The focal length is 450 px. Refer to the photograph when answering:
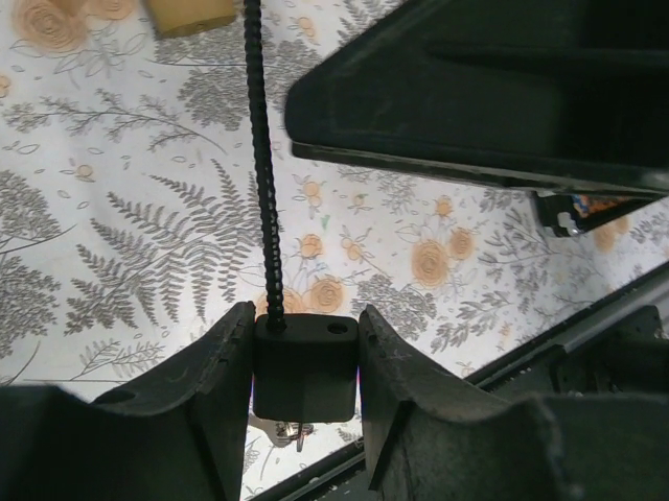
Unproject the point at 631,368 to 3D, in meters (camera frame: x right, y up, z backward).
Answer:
(0.302, -0.121, -0.468)

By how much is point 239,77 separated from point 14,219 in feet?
0.576

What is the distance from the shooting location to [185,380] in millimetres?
80

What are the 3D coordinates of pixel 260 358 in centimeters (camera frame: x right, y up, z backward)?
(-2.1, -3.1, -12.7)

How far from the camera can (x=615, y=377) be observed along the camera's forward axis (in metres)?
0.483

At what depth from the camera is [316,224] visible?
0.345 m

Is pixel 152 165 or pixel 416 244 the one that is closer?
pixel 152 165

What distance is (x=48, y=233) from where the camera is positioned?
25.7cm

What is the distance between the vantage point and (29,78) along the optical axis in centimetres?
25.7

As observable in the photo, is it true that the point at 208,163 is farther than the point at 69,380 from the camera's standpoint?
Yes

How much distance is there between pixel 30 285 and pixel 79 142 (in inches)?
3.59

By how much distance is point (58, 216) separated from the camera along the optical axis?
10.23 inches

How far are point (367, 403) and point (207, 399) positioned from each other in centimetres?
5.0

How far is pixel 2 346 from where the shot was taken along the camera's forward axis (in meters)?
0.241

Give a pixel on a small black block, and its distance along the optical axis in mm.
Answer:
(305, 377), 130 mm

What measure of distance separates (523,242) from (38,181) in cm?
41.9

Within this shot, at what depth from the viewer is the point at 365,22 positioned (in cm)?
38.3

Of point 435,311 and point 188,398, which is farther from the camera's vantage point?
point 435,311
